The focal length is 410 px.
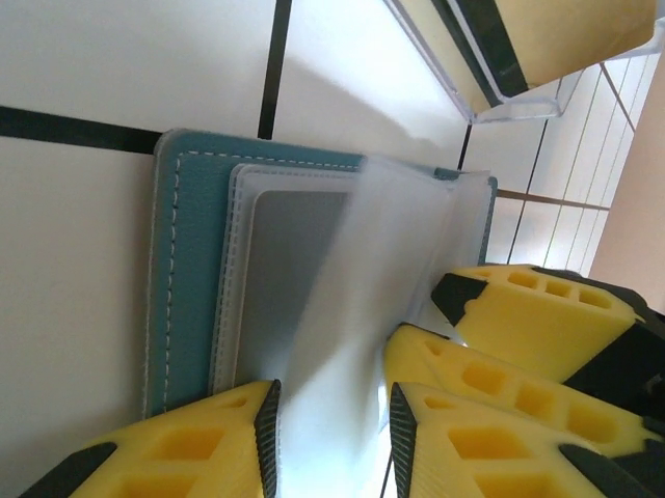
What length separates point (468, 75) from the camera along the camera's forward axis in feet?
0.428

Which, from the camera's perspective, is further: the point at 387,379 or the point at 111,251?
the point at 387,379

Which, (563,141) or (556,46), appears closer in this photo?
(556,46)

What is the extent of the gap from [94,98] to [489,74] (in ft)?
0.377

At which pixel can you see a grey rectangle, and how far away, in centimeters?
(292, 281), 9.4 centimeters

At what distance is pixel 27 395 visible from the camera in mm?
66

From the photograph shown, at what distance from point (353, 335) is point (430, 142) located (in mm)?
70

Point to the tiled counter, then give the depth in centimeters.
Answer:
(105, 62), 6.1 centimeters

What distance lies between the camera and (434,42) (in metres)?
0.116

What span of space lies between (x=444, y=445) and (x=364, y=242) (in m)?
0.058

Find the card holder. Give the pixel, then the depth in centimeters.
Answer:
(192, 270), 7.7 centimeters

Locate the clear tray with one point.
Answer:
(488, 99)

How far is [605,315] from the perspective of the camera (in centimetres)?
13.1

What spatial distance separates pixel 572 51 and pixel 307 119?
89mm

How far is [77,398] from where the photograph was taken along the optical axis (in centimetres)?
7.2

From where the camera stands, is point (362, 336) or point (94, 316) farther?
point (362, 336)

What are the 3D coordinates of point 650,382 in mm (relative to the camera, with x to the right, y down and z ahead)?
(104, 43, 132)

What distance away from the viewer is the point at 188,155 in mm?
70

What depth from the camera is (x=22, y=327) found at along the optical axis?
0.063 m

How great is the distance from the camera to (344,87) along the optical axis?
0.331ft

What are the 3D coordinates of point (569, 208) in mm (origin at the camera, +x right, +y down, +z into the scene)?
(202, -37, 343)
